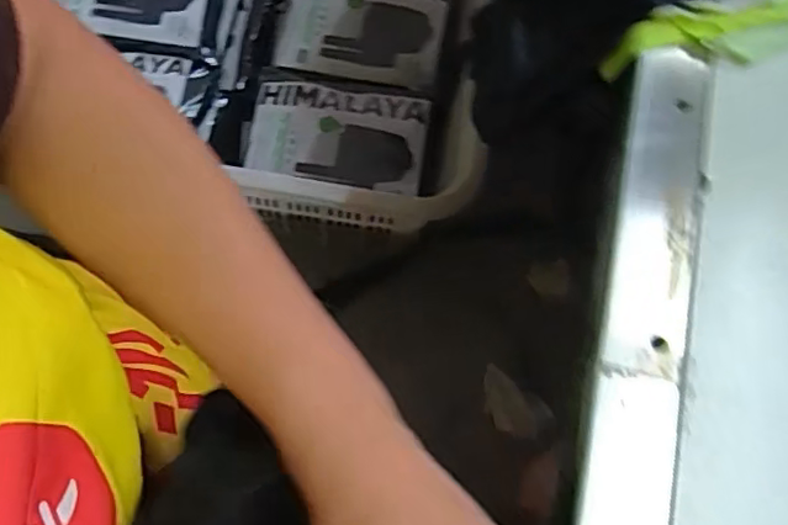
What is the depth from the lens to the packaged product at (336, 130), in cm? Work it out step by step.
Edge pixels: (247, 128), (425, 153)
True size across the view ≈ 29.5 cm
Apparent size = √((425 − 247)² + (153 − 128)²) = 180 px
Focal length ≈ 710 px
Distance = focal length × true size ÷ apparent size = 710 × 29.5 ÷ 180 = 116.4 cm
